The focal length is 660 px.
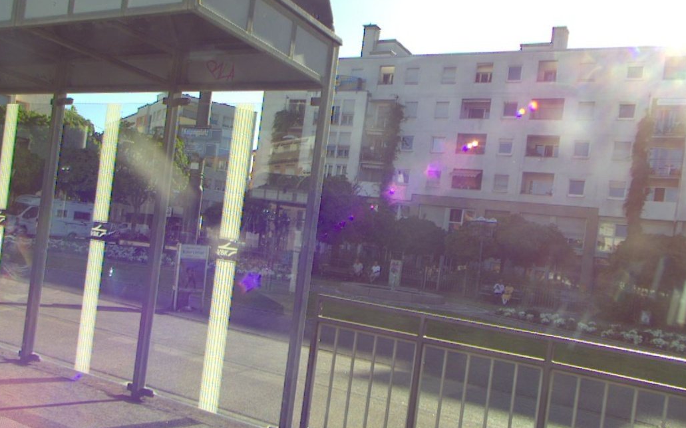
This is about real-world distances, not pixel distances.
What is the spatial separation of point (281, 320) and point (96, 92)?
8398 mm

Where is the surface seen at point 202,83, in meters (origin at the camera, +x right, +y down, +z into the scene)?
(-1.02, -0.91, 4.77)

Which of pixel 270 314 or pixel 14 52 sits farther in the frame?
pixel 270 314

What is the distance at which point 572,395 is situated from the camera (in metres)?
9.28

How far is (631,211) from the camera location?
48.1 meters

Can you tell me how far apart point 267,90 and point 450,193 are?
51262 millimetres

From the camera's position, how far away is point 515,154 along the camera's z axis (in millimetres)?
52736

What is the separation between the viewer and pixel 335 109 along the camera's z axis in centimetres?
427

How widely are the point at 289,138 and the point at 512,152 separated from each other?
20346 millimetres

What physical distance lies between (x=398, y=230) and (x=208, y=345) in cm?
3330

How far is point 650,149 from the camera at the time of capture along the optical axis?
49.9 m

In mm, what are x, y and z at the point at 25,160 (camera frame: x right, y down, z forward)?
(-20824, -3363, 42107)

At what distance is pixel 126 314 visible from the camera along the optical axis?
11.0 m

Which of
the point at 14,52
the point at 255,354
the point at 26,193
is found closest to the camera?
the point at 14,52

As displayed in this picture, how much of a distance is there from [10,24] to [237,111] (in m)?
1.50

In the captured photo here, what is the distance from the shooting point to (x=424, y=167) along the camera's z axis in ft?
184

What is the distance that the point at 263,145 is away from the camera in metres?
63.8

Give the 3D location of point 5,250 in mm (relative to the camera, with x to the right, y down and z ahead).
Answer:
(-3021, 308, 5689)

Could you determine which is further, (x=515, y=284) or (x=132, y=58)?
(x=515, y=284)

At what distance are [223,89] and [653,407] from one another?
24.8 ft

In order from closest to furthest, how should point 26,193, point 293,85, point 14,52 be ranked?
point 293,85
point 14,52
point 26,193

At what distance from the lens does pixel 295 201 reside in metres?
34.6
